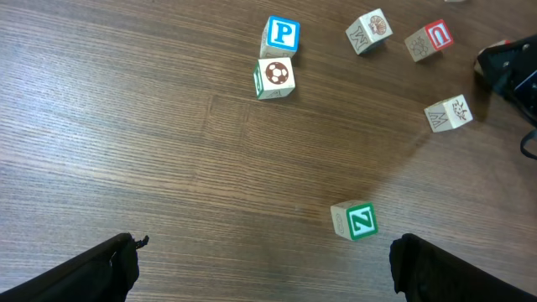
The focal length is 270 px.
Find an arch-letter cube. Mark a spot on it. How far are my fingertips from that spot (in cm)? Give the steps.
Where the fingertips would meet: pixel (265, 248), depth ≈ 9.5 cm
Arch-letter cube: pixel (282, 28), depth ≈ 25.2 cm
Forward = object depth - fingertip depth = 25.2 - 9.5 = 15.7 cm
Right of the fingertips ≈ 1.4 cm
Down from the fingertips ≈ -14.8 cm
Distance = √(forward² + right² + down²) = √(15.7² + 1.4² + (-14.8)²) = 21.6 cm
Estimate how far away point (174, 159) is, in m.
0.247
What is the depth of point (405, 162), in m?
0.305
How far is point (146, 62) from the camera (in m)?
0.251
